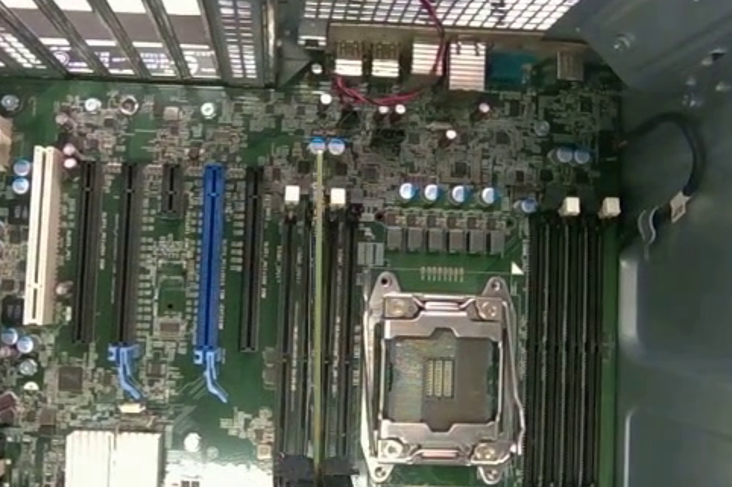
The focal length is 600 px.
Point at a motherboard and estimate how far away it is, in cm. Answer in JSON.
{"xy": [193, 245], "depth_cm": 29.6}
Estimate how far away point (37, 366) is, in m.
0.291
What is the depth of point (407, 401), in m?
0.292
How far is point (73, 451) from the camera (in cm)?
28.2
